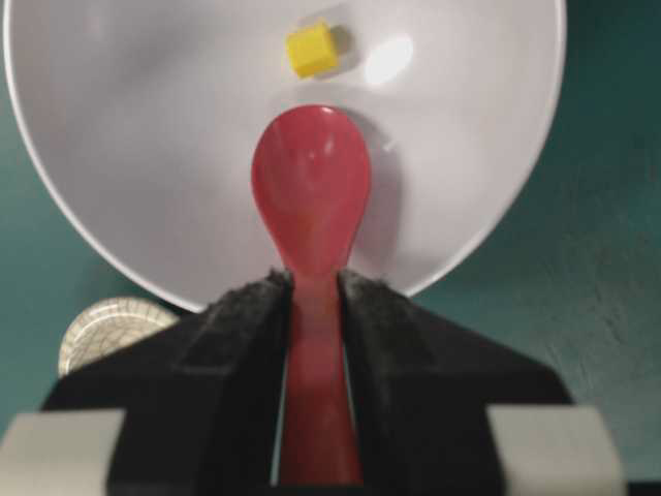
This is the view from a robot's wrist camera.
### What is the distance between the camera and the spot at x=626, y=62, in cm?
Maybe 21.7 centimetres.

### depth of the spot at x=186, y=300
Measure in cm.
Its depth is about 19.7 centimetres.

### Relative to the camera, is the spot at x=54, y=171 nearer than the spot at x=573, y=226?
yes

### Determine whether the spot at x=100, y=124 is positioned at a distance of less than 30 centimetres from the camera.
yes

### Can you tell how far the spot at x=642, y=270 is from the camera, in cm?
23.1 centimetres, roughly.

